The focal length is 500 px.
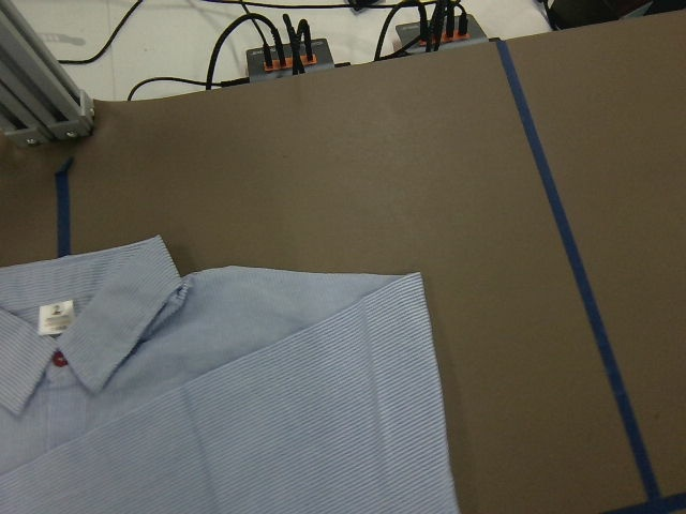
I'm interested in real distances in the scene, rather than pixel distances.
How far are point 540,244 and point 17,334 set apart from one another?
0.411 metres

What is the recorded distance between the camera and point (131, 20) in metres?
0.588

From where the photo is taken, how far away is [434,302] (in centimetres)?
38.5

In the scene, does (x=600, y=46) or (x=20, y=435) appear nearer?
(x=20, y=435)

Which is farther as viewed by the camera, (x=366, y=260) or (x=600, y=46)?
(x=600, y=46)

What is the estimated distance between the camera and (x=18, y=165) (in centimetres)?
41.5

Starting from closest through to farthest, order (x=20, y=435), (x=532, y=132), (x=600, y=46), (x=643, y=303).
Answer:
1. (x=20, y=435)
2. (x=643, y=303)
3. (x=532, y=132)
4. (x=600, y=46)

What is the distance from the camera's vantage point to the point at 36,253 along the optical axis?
0.393 meters

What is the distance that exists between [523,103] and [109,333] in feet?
1.290

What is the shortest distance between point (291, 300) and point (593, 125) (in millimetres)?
303

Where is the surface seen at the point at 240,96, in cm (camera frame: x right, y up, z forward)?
(-9.2, 14.0, 43.9)

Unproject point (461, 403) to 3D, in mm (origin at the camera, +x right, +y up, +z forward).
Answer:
(85, -108, 361)

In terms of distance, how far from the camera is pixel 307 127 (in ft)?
1.412

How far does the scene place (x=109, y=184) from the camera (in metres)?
0.412

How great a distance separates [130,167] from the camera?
0.417 meters

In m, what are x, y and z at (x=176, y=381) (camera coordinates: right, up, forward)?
(-0.123, -0.093, 0.364)

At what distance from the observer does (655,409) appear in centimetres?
36.1

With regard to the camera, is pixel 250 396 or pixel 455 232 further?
pixel 455 232

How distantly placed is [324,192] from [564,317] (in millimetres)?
214

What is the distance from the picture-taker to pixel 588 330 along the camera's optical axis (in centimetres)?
37.9

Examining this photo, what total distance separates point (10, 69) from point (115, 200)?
11.6cm

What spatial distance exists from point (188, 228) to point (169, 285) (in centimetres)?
4.9

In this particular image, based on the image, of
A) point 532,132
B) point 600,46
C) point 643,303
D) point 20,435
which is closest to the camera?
point 20,435
